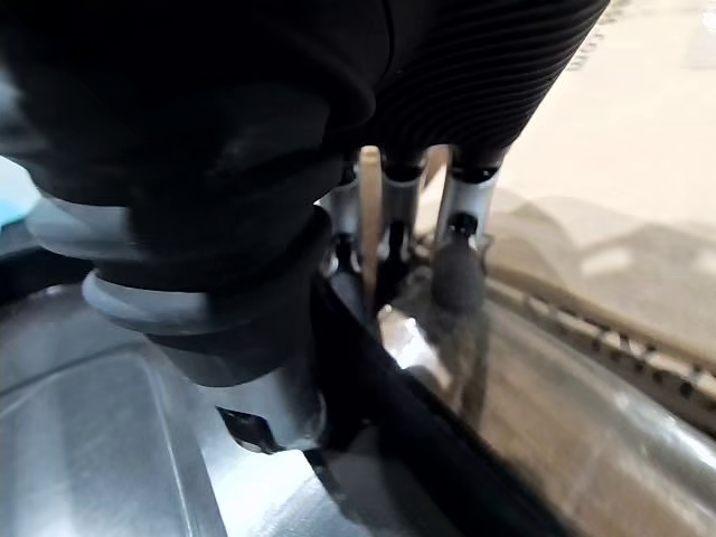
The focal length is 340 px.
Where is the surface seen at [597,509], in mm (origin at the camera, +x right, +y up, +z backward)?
(64, -59, -88)

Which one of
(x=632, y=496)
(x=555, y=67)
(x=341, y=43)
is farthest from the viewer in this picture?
(x=632, y=496)

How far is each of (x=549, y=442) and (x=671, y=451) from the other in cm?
3.1

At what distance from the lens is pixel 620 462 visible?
0.307ft

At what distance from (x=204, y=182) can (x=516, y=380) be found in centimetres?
11.0

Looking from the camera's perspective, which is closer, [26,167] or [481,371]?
[26,167]

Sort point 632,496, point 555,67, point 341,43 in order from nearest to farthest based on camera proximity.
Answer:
point 341,43 < point 555,67 < point 632,496

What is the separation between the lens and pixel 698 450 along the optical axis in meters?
0.096

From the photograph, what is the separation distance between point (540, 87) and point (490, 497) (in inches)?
4.01

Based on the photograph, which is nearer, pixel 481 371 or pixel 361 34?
pixel 361 34

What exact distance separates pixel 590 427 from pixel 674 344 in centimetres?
4.1

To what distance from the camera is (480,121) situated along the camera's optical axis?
0.074 metres

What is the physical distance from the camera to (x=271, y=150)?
0.048 m

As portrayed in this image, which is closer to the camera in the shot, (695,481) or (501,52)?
(501,52)

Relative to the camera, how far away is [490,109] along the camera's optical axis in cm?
7.0

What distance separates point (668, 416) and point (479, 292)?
0.205ft

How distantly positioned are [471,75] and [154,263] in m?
0.064

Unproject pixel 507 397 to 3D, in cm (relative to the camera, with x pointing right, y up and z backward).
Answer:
(5.0, -3.7, -10.9)

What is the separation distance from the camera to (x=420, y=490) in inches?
3.91

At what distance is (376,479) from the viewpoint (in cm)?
10.2

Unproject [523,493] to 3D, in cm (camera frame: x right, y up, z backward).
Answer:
(4.6, -5.6, -9.2)

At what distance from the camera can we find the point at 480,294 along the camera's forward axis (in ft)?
0.415

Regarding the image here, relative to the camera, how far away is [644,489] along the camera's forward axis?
0.088 metres
